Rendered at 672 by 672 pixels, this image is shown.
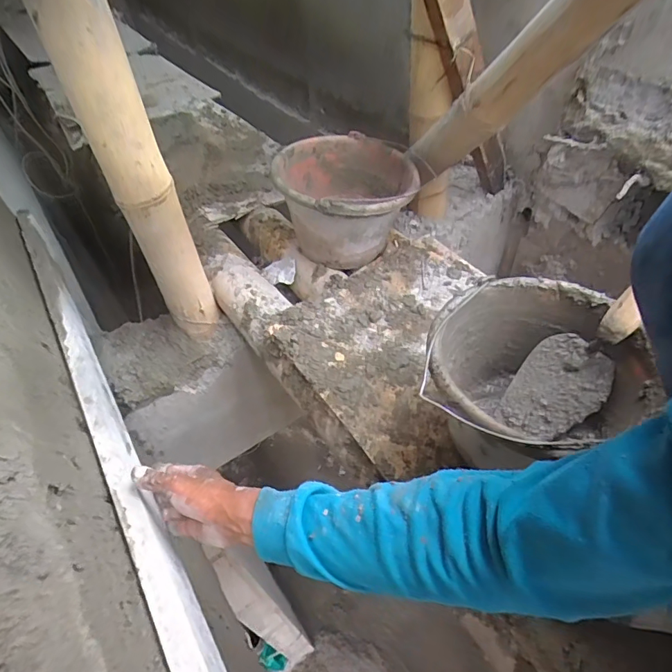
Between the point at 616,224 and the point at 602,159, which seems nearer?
the point at 602,159

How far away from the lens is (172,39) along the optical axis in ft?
7.258

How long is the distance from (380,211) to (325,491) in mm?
449

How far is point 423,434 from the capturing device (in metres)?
0.603

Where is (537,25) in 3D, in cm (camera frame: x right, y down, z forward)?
(24.0, -37.0, 54.9)

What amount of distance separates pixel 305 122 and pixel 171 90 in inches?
17.98

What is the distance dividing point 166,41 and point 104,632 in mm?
2638

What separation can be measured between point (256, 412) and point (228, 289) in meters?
0.352

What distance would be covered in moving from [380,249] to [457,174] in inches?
17.57

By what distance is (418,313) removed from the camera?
745 millimetres

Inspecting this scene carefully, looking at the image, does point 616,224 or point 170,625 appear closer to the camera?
point 170,625

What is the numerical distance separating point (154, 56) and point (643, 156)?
5.095 feet

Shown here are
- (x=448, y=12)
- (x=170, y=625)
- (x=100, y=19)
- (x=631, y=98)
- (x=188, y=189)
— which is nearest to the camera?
(x=170, y=625)

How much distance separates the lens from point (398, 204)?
2.388 feet

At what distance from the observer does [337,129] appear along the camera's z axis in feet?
5.258

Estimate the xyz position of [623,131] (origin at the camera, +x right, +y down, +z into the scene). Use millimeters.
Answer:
(514, -364, 822)

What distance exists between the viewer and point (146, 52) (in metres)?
1.630

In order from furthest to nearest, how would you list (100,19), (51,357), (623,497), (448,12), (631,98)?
(631,98) > (448,12) > (51,357) > (100,19) > (623,497)

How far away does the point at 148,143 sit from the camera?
0.603 m

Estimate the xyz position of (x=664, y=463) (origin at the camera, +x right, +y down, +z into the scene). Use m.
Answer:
(0.161, 0.063, 0.225)

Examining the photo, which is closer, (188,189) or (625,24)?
(625,24)

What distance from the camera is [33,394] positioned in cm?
45.2

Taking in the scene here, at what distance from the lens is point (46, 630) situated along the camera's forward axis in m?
0.276
